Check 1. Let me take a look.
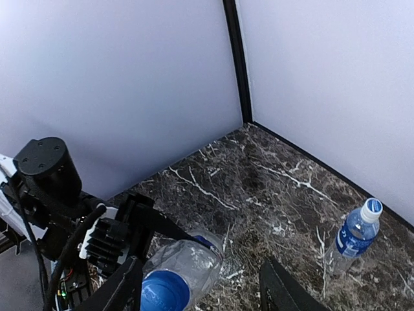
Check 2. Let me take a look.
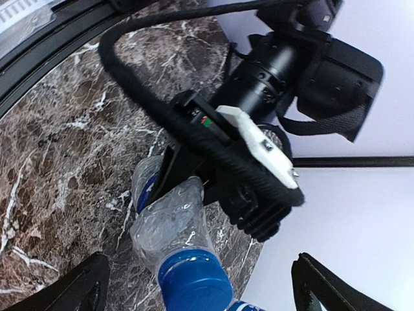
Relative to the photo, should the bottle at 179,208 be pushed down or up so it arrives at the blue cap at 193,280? down
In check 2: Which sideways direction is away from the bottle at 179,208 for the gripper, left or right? right
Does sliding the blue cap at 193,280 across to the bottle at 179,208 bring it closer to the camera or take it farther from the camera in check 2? farther
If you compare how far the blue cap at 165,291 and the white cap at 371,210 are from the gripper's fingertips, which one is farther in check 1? the white cap
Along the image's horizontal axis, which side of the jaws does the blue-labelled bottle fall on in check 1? right
